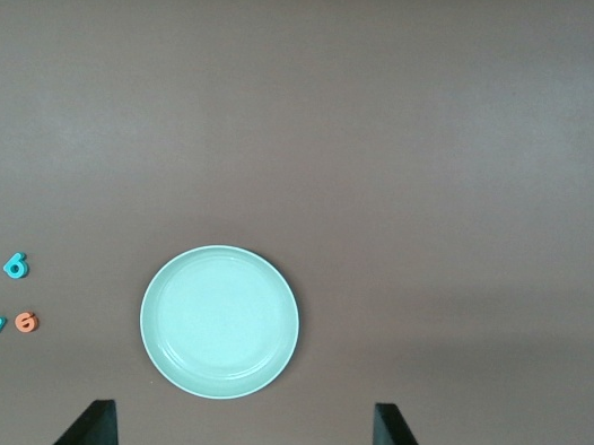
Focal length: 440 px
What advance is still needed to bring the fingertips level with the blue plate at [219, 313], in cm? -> around 40 cm
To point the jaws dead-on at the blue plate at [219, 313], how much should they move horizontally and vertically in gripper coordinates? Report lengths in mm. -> 61 mm to the left / 64 mm down
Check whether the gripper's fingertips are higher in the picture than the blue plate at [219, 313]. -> no
